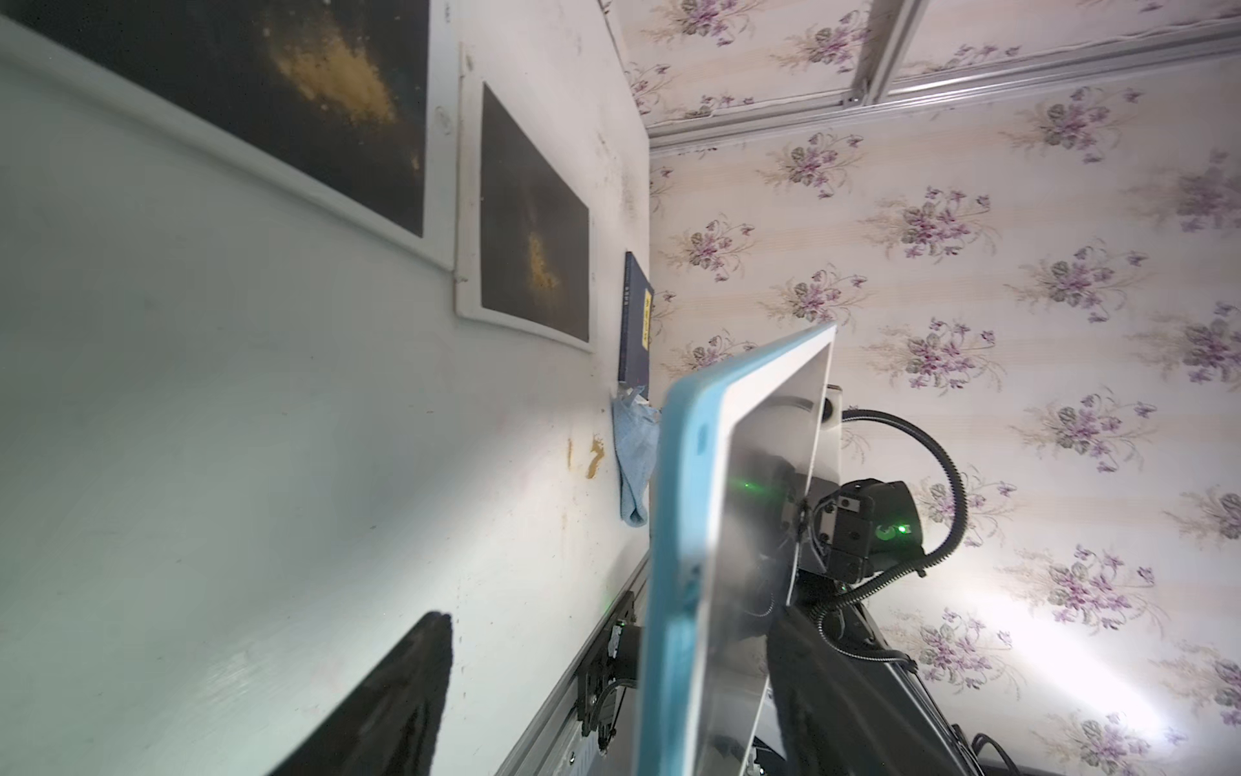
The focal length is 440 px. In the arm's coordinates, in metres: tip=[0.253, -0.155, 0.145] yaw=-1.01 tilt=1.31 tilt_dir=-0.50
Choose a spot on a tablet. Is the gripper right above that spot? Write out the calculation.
Tablet: pixel (739, 427)
Where the gripper would land: (186, 558)
Gap right in the image ~ 0.004 m
Gap up in the image ~ 0.041 m
Image right, in the arm's axes = (cos(yaw), sin(yaw)) = (cos(-1.01), sin(-1.01)) = (0.532, -0.847)
Image up, in the arm's axes = (-sin(yaw), cos(yaw)) = (0.847, 0.532)
Move = gap right * image right + gap up * image up = 0.004 * (0.532, -0.847) + 0.041 * (0.847, 0.532) = (0.037, 0.018) m
New position = tip + move = (0.253, -0.155) + (0.037, 0.018) = (0.290, -0.137) m
Distance to move = sqrt(0.037**2 + 0.018**2) = 0.041 m
Lined up (within 0.02 m)? 0.041 >= 0.02, so no
